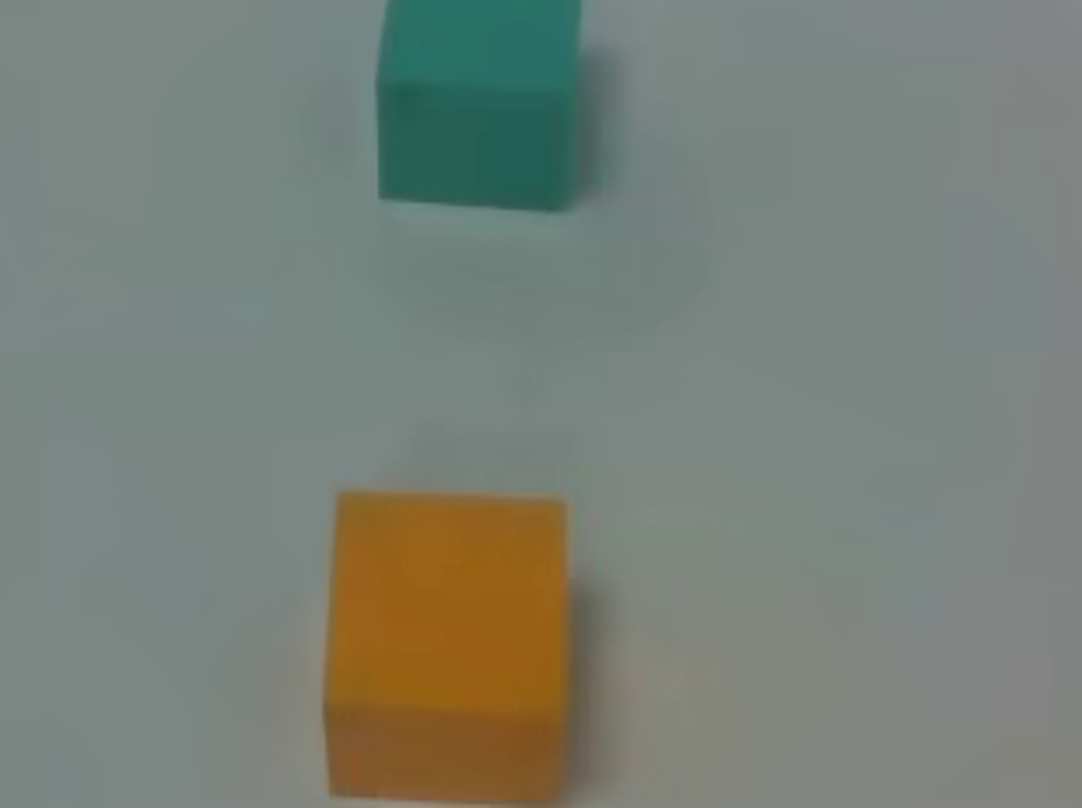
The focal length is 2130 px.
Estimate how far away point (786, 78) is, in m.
0.477
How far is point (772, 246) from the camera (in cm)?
44.8
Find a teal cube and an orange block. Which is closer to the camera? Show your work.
Teal cube: pixel (481, 26), depth ≈ 43.7 cm
Orange block: pixel (449, 610), depth ≈ 35.7 cm
Comparison: 35.7 < 43.7
Closer: orange block
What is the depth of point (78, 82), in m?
0.486
